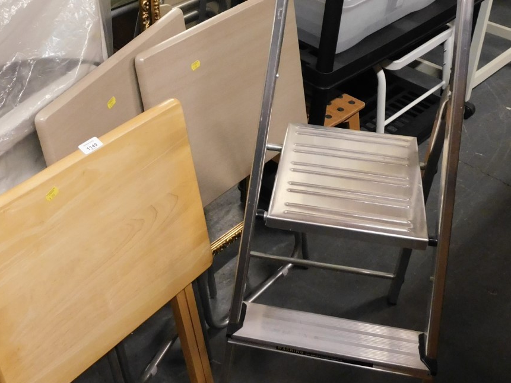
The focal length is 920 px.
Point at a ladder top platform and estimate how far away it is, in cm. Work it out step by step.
Position in the image: (351, 187)
Edges: (278, 170), (423, 203)
Apparent size = sqrt((423 - 278)^2 + (203 - 170)^2) = 149 px
True size ≈ 29.1 cm
Distance = focal length * true size / apparent size = 920 * 29.1 / 149 = 179.7 cm
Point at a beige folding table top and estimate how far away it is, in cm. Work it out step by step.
Position in the image: (226, 88)
Edges: (205, 204), (244, 2)
Apparent size = sqrt((244 - 205)^2 + (204 - 2)^2) = 206 px
True size ≈ 47.0 cm
Distance = focal length * true size / apparent size = 920 * 47.0 / 206 = 209.9 cm
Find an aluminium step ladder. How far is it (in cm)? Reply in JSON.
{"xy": [352, 211], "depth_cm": 173.1}
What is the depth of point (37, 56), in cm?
188.8
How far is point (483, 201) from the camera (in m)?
2.711
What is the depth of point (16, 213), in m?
1.560
